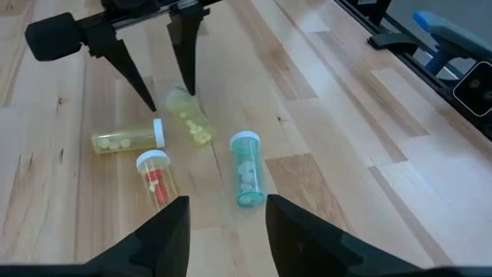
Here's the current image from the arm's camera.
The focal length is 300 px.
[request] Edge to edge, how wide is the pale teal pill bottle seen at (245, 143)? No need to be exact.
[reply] around 1 inch
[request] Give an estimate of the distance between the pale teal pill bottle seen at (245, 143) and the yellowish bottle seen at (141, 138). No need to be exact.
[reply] around 4 inches
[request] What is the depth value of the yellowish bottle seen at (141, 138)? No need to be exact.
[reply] around 11 inches
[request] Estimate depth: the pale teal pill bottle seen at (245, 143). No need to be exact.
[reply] around 10 inches
